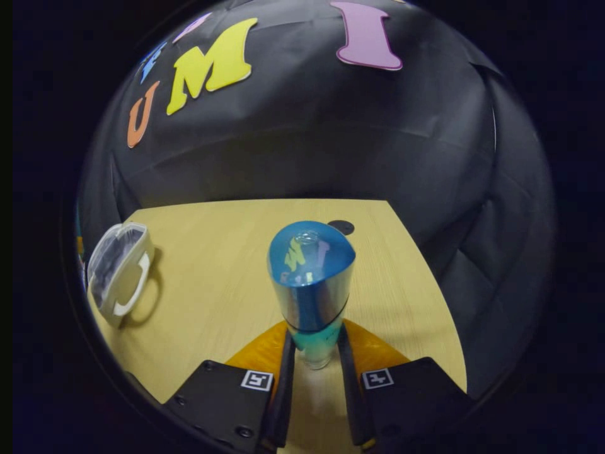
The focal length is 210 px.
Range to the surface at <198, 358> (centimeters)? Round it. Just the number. 16
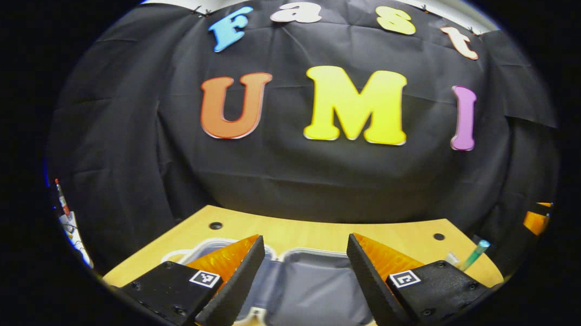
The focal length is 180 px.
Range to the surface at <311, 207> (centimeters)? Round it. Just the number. 60
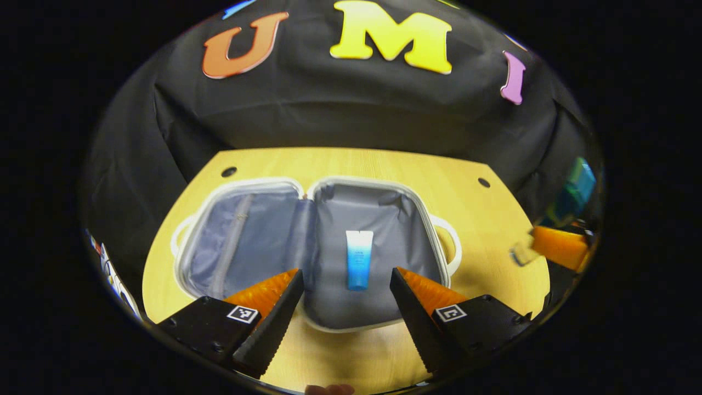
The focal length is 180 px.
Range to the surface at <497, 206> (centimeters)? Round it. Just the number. 40
